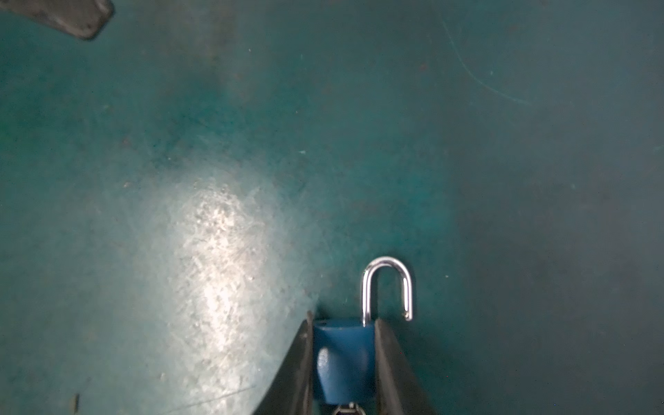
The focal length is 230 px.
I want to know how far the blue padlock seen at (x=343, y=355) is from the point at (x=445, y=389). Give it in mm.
~47 mm

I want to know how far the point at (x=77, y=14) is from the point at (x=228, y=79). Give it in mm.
~50 mm

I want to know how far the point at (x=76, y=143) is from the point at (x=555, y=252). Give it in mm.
~227 mm

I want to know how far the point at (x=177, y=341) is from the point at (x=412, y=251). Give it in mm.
~106 mm

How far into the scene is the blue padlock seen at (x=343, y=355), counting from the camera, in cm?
~8 cm

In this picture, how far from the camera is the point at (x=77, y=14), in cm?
~7 cm

